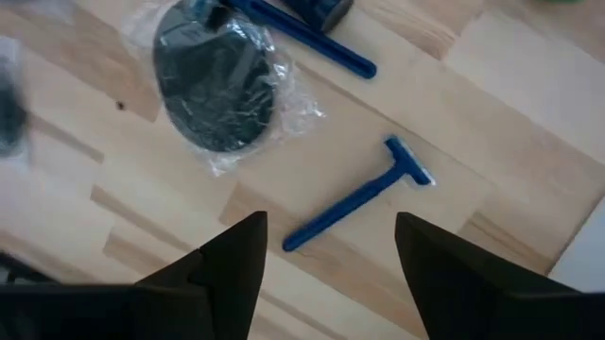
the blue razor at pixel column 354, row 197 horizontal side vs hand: right
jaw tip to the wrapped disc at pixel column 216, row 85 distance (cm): 14
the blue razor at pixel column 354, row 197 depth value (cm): 21
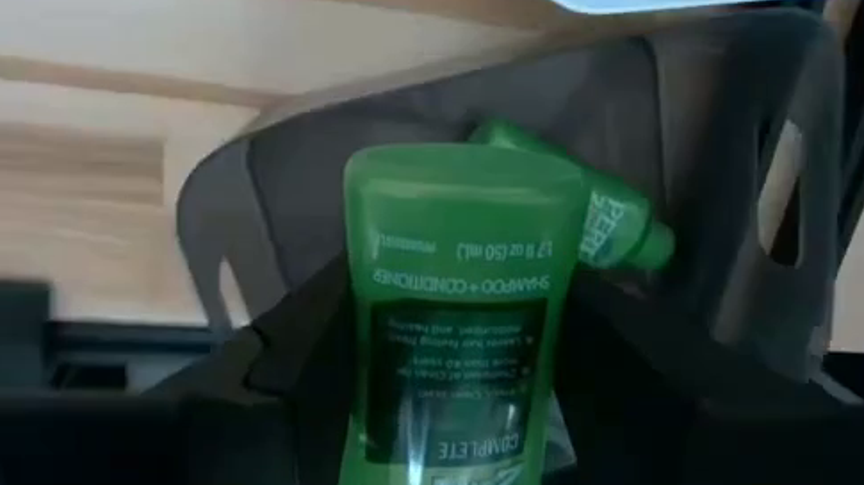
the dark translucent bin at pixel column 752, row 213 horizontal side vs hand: right
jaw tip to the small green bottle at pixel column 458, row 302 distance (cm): 3
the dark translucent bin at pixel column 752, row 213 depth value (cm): 25
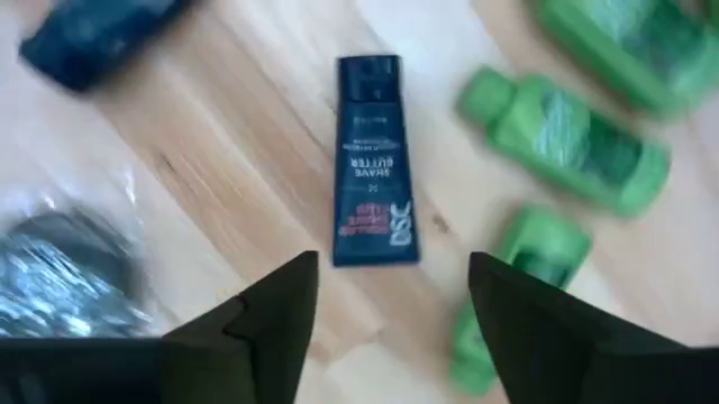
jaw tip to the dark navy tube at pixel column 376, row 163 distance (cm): 6
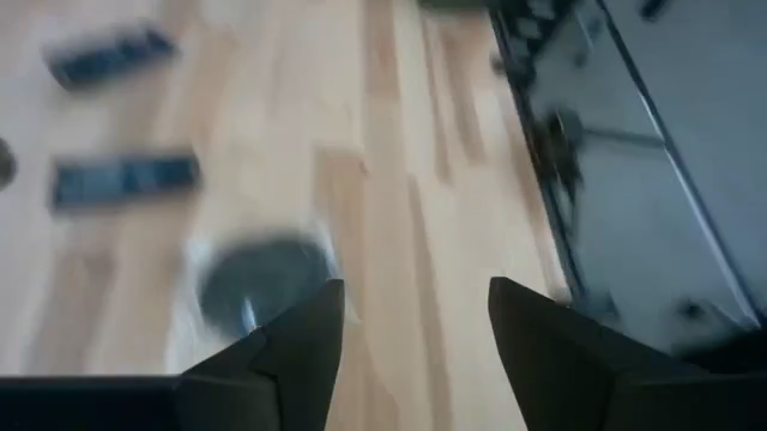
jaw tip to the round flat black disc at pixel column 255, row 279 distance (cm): 22
